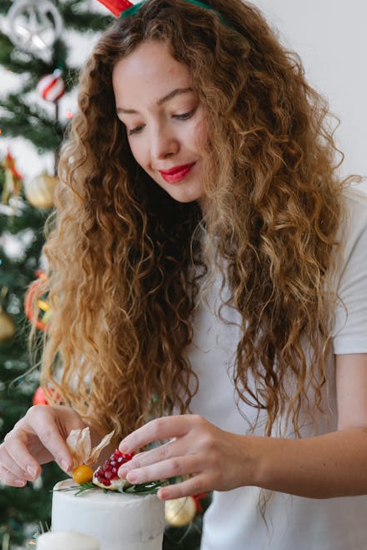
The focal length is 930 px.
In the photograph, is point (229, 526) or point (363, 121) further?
point (363, 121)

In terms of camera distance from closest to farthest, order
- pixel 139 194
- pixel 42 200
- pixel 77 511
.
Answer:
pixel 77 511 < pixel 139 194 < pixel 42 200

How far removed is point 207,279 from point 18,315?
4.16ft

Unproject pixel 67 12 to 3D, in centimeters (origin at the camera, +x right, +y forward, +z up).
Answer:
(-35, 292, 80)

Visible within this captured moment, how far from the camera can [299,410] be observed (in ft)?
5.24

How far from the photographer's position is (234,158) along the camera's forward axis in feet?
5.19

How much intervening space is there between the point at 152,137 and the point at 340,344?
1.52ft

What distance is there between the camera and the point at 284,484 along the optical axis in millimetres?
1295

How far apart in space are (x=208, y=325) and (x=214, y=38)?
0.51m

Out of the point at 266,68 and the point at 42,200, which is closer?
the point at 266,68

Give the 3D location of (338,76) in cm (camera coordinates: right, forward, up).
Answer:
(53, 324, 68)

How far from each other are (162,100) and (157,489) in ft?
2.29

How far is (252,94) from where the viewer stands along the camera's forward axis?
162 centimetres

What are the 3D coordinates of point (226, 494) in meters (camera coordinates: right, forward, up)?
(0.08, 1.73, -0.41)

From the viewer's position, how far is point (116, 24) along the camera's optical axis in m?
1.65

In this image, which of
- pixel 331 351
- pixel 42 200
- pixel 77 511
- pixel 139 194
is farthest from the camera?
pixel 42 200

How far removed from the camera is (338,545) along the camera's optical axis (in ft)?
5.31

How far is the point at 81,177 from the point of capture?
72.6 inches

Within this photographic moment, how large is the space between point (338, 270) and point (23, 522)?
1736mm

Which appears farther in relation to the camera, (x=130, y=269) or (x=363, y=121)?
(x=363, y=121)

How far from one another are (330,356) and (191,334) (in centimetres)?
30

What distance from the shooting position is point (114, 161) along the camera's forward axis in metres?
1.84

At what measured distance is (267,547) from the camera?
1.65 metres
